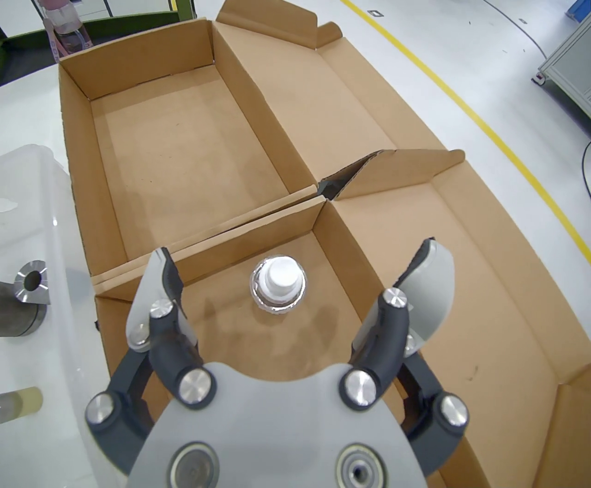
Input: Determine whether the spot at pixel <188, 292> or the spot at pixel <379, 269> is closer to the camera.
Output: Between the spot at pixel <188, 292> and the spot at pixel <379, 269>, the one more in the foreground is the spot at pixel <379, 269>.
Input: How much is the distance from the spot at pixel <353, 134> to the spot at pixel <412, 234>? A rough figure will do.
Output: The direct distance between the spot at pixel <353, 134> and the spot at pixel <412, 234> works out to 155 mm.
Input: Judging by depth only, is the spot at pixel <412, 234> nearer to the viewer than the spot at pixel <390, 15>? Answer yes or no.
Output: yes
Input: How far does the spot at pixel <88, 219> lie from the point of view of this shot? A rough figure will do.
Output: The estimated depth of the spot at pixel <88, 219> from the camera is 197 mm.
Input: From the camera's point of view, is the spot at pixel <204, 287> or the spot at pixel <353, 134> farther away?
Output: Out of the spot at pixel <353, 134> and the spot at pixel <204, 287>, the one further from the camera is the spot at pixel <353, 134>.
